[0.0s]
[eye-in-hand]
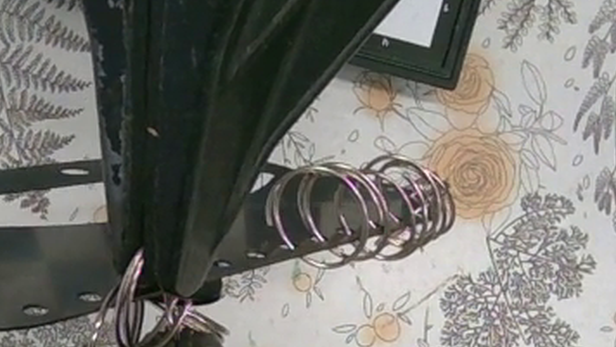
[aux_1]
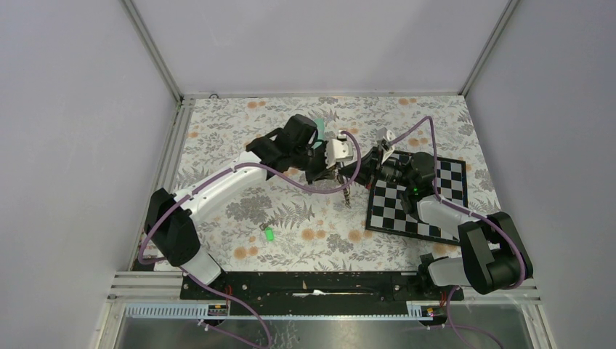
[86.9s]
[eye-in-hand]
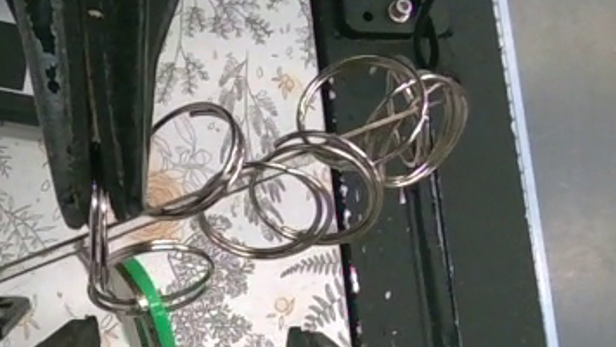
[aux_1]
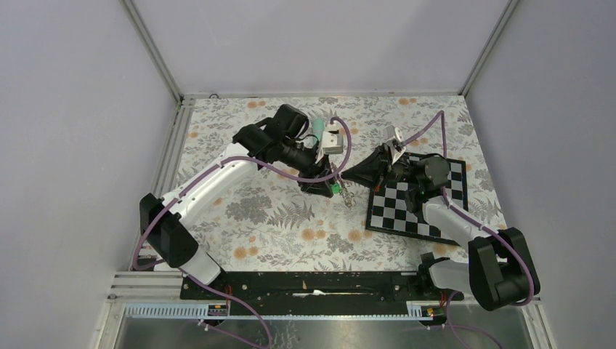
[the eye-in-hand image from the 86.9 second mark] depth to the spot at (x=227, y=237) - 40.5 centimeters
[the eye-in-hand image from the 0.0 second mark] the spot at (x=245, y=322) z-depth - 32.8 centimeters
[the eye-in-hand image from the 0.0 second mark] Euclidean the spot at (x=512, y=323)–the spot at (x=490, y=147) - 7.9 centimeters
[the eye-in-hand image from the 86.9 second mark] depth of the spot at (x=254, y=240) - 41.0 centimeters
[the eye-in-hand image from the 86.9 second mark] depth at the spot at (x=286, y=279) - 41.1 centimeters
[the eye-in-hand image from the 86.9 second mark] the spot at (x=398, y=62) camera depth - 45.6 centimeters
